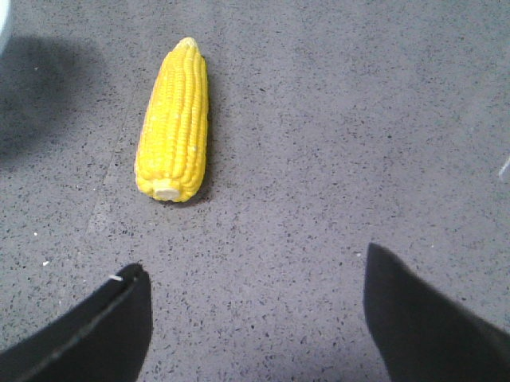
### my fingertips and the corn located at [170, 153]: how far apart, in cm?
About 18.3 cm.

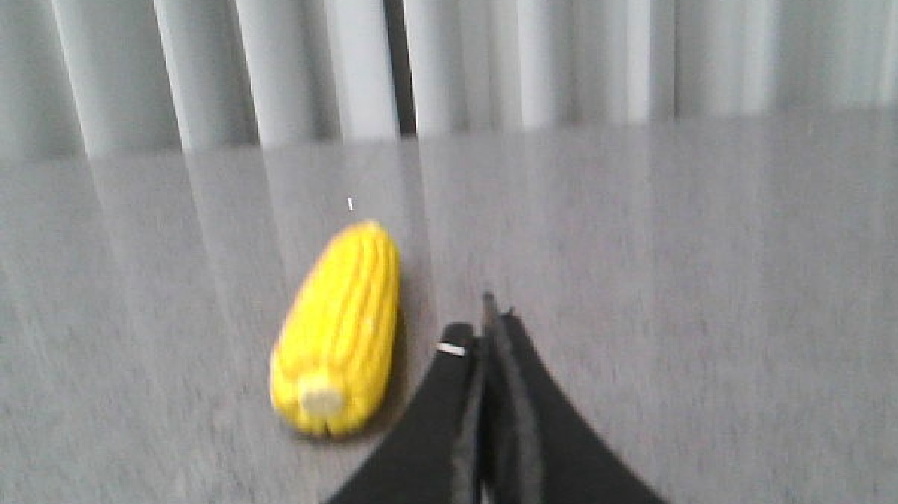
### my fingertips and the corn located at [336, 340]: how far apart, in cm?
About 21.0 cm.

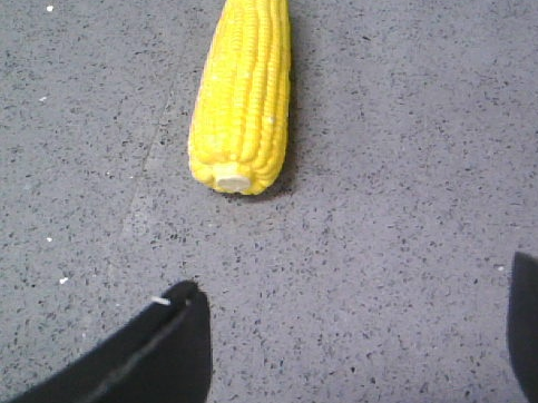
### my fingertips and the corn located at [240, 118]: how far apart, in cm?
About 18.5 cm.

